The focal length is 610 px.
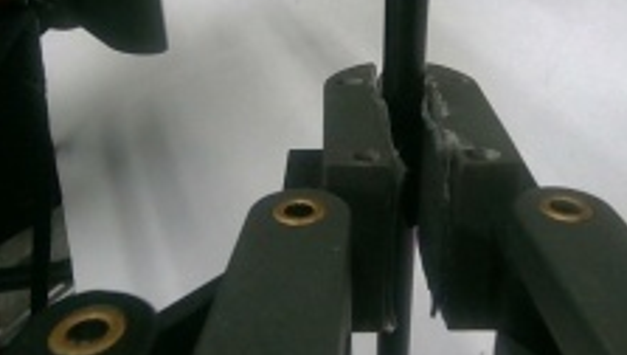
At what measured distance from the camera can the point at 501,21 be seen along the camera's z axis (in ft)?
0.760

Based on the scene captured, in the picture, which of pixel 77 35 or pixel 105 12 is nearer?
pixel 105 12

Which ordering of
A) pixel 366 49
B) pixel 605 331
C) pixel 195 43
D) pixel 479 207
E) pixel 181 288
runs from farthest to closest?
pixel 195 43 → pixel 366 49 → pixel 181 288 → pixel 479 207 → pixel 605 331

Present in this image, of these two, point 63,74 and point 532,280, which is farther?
point 63,74

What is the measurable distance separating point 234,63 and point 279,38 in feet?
0.090

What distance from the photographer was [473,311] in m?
0.083

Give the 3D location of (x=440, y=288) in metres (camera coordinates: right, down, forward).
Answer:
(0.017, 0.015, 0.084)

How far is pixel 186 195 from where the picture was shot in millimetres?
272

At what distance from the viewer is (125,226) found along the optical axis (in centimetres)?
28.1

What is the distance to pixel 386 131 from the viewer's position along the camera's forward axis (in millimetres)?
87

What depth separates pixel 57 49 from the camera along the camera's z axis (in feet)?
1.452

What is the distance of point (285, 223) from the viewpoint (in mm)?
72

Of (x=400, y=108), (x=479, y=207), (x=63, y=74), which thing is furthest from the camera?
(x=63, y=74)

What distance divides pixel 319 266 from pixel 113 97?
0.318m

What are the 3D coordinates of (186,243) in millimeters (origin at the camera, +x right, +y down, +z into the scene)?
(-51, 26, 254)

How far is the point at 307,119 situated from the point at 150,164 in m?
0.088

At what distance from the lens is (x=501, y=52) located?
0.223 metres

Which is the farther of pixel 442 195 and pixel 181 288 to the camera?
pixel 181 288

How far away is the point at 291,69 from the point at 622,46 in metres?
0.145

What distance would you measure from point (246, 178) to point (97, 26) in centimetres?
12.2

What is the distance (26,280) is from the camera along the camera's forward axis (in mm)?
1300

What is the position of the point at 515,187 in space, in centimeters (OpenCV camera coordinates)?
(2.6, 0.1, 7.7)
